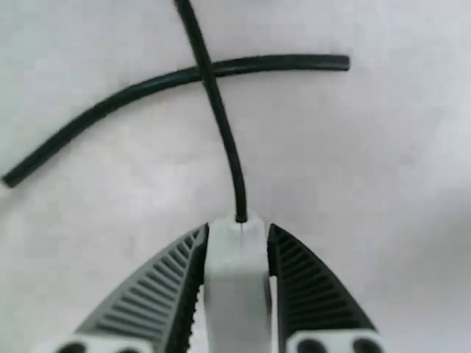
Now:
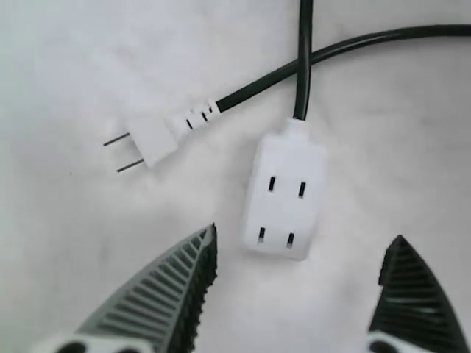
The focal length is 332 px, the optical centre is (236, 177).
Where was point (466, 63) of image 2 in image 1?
[292, 90]
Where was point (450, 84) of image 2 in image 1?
[278, 115]
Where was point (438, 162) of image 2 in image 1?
[285, 194]
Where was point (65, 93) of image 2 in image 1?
out of view
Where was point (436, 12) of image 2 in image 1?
[246, 36]
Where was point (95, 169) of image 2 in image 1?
out of view
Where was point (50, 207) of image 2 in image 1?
out of view
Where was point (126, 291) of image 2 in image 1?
on the gripper
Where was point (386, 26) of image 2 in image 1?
[193, 61]
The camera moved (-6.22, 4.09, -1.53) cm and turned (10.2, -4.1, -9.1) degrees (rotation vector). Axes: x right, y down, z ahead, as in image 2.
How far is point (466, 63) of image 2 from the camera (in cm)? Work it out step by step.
Same point in image 1: (292, 90)
Lens distortion: small
With the camera's turn undone = (292, 90) rotated by (-10.2, 4.1, 9.1) degrees = (323, 161)
Shift in x = 323 − 466 = -143 px
Pixels from centre = 323 − 236 = 87 px
Depth = (focal length × move right − pixels from centre × move ahead) ÷ shift = (332 × (-6.22) − 87 × (-1.53)) ÷ (-143) = (-2065.04 − (-133.11)) ÷ (-143) = -1931.93 ÷ (-143) = 13.5 cm
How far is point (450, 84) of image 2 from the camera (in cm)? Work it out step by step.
Same point in image 1: (278, 115)
Lens distortion: small
With the camera's turn undone = (278, 115) rotated by (-10.2, 4.1, 9.1) degrees = (306, 183)
Shift in x = 306 − 450 = -144 px
Pixels from centre = 306 − 236 = 70 px
Depth = (focal length × move right − pixels from centre × move ahead) ÷ shift = (332 × (-6.22) − 70 × (-1.53)) ÷ (-144) = (-2065.04 − (-107.1)) ÷ (-144) = -1957.94 ÷ (-144) = 13.6 cm
